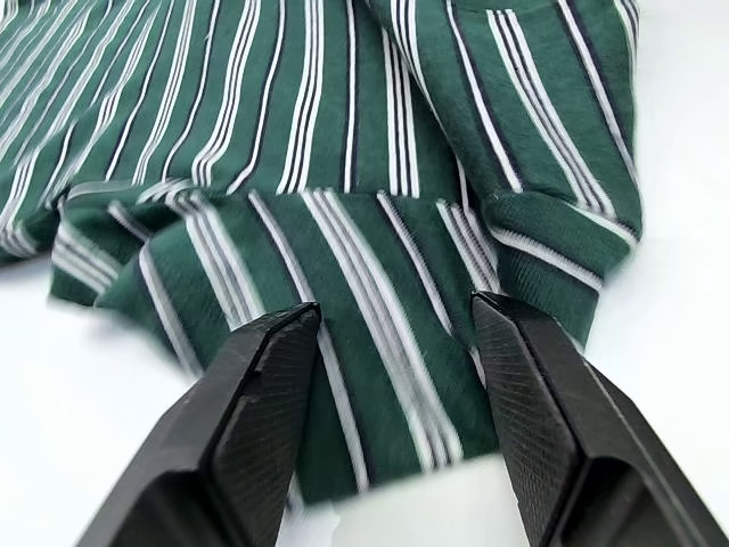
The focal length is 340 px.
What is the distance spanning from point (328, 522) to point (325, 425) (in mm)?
25

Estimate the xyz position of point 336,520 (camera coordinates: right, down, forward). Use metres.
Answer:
(-0.010, 0.061, 0.092)

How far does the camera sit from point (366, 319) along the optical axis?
0.10m

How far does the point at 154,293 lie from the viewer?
105mm

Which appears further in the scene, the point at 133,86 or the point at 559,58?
the point at 133,86

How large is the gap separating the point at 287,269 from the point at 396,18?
0.10 m

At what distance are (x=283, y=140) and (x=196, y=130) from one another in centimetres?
4.9

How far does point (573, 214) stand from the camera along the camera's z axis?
94 mm

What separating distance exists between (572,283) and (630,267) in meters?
0.04

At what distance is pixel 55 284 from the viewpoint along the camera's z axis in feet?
0.41

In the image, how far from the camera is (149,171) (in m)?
0.15

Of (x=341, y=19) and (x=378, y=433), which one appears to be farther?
(x=341, y=19)

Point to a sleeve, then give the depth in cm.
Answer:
[341,256], 11.3 cm

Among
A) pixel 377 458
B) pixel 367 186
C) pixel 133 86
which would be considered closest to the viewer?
pixel 377 458

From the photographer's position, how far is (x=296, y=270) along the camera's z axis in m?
0.11

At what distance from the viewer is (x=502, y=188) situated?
10.2 cm

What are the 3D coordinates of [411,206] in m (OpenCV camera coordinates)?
(0.012, -0.028, 0.116)

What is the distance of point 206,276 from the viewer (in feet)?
0.35
